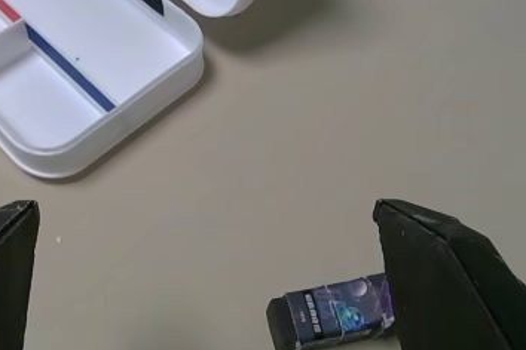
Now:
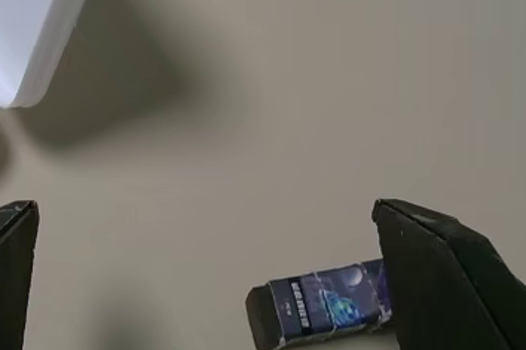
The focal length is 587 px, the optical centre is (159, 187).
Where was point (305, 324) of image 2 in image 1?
[317, 329]
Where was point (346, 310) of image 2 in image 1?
[353, 317]
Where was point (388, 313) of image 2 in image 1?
[390, 319]
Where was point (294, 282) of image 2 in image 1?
[308, 294]
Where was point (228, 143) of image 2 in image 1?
[246, 169]
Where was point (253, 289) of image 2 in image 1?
[272, 300]
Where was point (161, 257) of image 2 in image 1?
[188, 273]
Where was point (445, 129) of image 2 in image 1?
[444, 152]
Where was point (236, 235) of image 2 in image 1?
[255, 252]
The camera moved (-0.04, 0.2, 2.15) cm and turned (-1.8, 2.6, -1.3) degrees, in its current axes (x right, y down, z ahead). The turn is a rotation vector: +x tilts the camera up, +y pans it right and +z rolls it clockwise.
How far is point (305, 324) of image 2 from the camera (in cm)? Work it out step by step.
Same point in image 1: (317, 329)
Lens distortion: small
With the camera's turn undone = (317, 329) rotated by (1.8, -2.6, 1.3) degrees = (285, 311)
Disparity in x = 285 - 305 = -20 px
Pixels from centre = 285 - 159 = 126 px
Depth = (focal length * move right - pixels from centre * move ahead) / disparity = (587 * (-0.04) - 126 * 2.15) / (-20) = (-23.48 - 270.9) / (-20) = -294.38 / (-20) = 14.7 cm
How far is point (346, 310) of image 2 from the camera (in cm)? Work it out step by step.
Same point in image 1: (353, 317)
Lens distortion: small
With the camera's turn undone = (353, 317) rotated by (1.8, -2.6, 1.3) degrees = (320, 300)
Disparity in x = 320 - 346 = -26 px
Pixels from centre = 320 - 159 = 161 px
Depth = (focal length * move right - pixels from centre * move ahead) / disparity = (587 * (-0.04) - 161 * 2.15) / (-26) = (-23.48 - 346.15) / (-26) = -369.63 / (-26) = 14.2 cm
